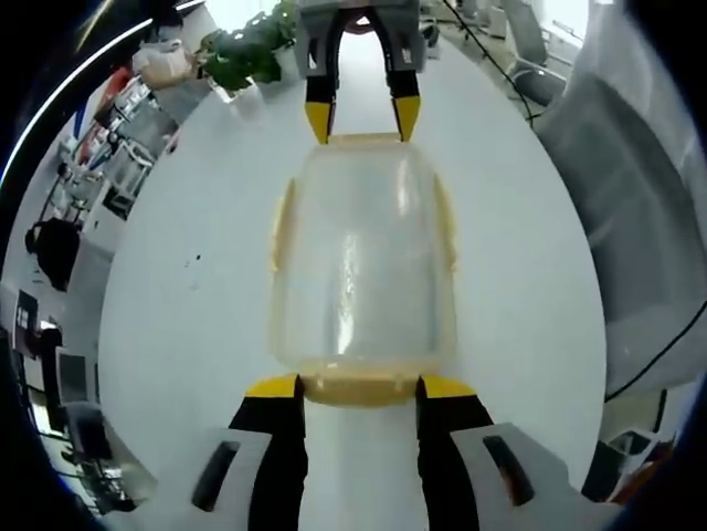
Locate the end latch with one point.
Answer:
(359, 391)

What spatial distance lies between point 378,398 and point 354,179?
0.19 metres

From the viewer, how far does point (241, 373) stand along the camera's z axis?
0.785ft

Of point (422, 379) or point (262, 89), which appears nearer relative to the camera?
point (422, 379)

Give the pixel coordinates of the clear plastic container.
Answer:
[359,266]

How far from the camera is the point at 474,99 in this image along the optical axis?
0.33m

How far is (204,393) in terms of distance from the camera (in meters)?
0.24

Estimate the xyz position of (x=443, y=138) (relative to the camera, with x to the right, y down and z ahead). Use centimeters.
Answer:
(12.9, -19.5, 30.5)

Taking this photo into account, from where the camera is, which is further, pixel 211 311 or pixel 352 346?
pixel 211 311

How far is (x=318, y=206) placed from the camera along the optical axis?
0.703 feet

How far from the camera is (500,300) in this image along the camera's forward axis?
0.21m

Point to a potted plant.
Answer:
[243, 54]

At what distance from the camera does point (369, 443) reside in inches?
7.32

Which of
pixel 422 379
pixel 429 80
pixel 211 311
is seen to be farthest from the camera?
pixel 429 80

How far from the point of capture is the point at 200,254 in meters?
0.33

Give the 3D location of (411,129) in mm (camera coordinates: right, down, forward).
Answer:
(43, -113, 168)

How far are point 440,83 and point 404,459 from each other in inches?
24.99

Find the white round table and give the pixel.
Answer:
(178, 331)

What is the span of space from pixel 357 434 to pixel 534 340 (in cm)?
20.7

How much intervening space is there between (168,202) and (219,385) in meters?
0.48

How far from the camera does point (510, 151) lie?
0.27 metres
